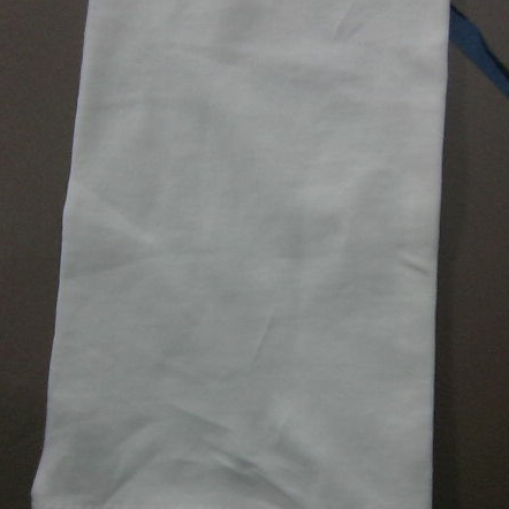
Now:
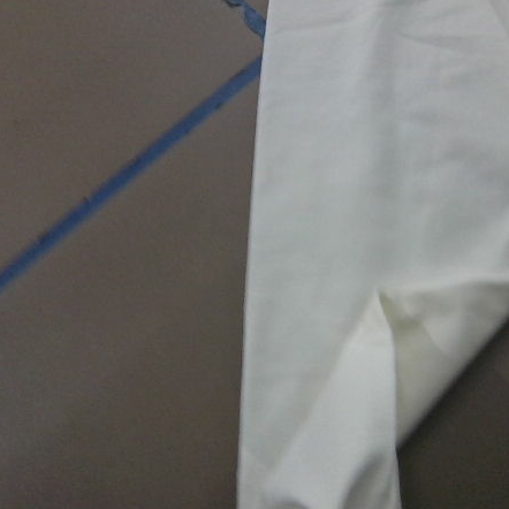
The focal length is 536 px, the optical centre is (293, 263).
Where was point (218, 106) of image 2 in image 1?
out of view
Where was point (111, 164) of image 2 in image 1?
out of view
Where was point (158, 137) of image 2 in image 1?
out of view
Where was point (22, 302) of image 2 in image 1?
out of view
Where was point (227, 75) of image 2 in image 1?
out of view
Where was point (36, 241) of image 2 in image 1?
out of view
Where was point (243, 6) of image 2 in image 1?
out of view
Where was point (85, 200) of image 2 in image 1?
out of view
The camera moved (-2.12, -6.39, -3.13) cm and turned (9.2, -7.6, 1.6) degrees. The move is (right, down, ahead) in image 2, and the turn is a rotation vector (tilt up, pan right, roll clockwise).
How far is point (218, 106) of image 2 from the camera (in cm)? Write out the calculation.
Same point in image 1: out of view, so can't triangulate
Depth by eye ≈ 28.4 cm
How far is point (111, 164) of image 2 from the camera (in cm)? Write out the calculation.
Same point in image 1: out of view, so can't triangulate
Depth by eye ≈ 28.6 cm
